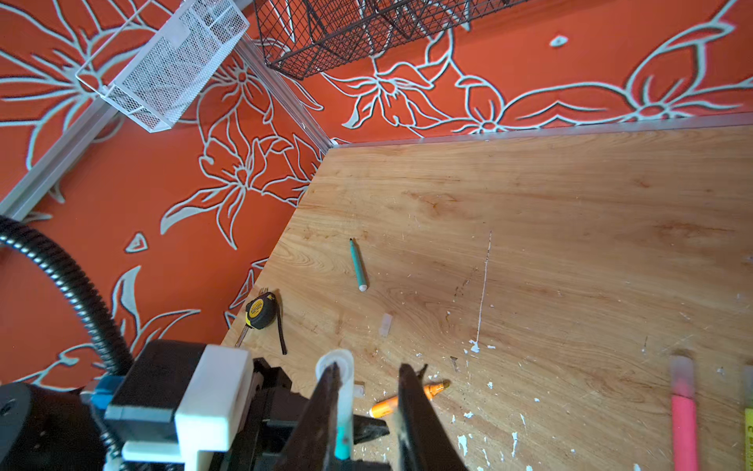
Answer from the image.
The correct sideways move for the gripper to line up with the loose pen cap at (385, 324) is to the right.
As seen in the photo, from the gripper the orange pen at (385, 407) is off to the right.
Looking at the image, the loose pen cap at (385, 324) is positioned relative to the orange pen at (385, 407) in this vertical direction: up.
